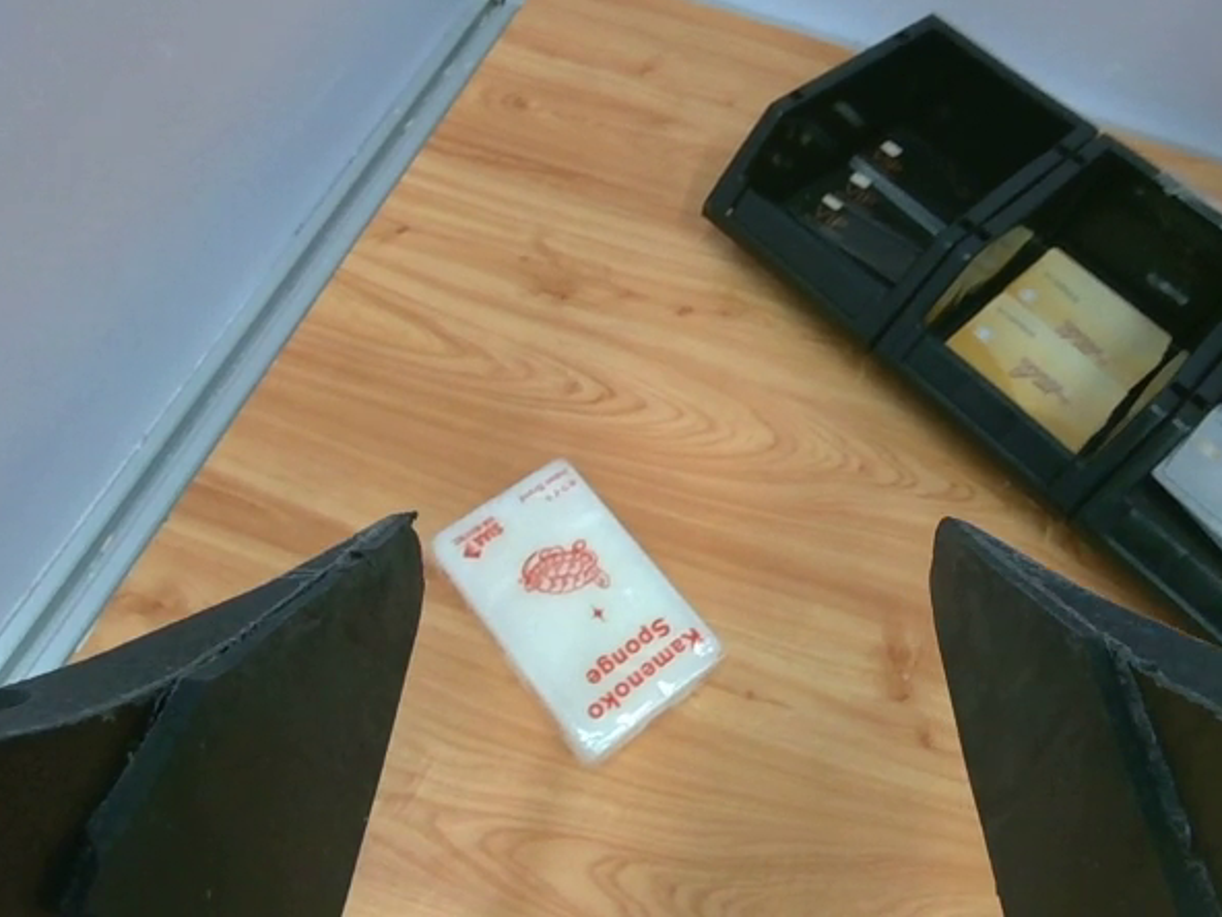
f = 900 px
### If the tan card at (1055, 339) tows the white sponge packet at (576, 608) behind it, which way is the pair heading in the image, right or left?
right

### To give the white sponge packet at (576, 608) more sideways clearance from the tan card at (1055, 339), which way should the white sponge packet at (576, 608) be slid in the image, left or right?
left

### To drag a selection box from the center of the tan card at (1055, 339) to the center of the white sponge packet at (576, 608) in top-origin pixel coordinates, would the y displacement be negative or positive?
positive

